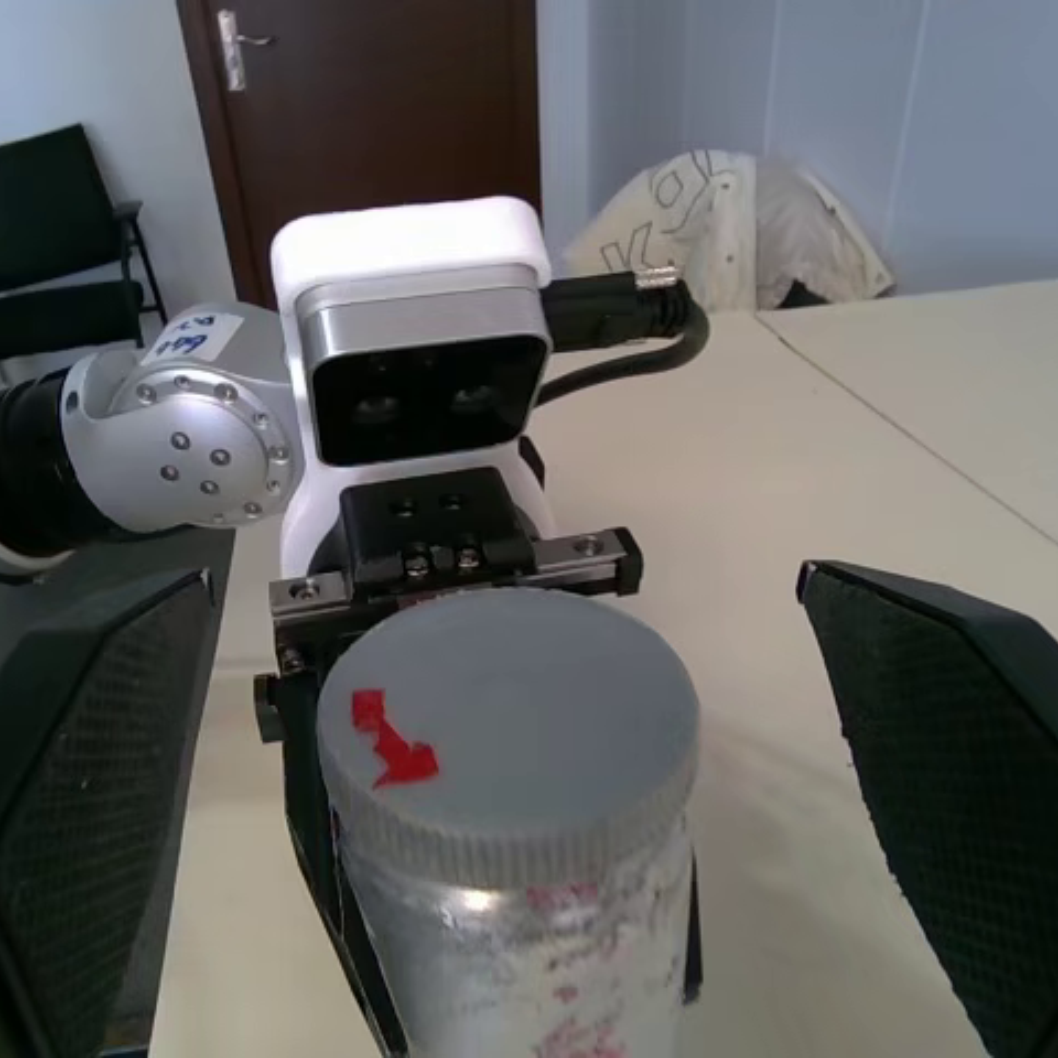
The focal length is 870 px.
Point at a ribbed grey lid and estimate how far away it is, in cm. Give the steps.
Pixel: (552, 704)
Edge pixels: (318, 738), (695, 738)
Apparent size = 695 − 318 = 377 px
Physical size ≈ 3.9 cm
Distance from the camera = focal length × physical size / apparent size = 870 × 3.9 / 377 = 9.0 cm
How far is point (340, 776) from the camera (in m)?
0.086
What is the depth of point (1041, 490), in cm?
45.1
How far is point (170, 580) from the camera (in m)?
0.090
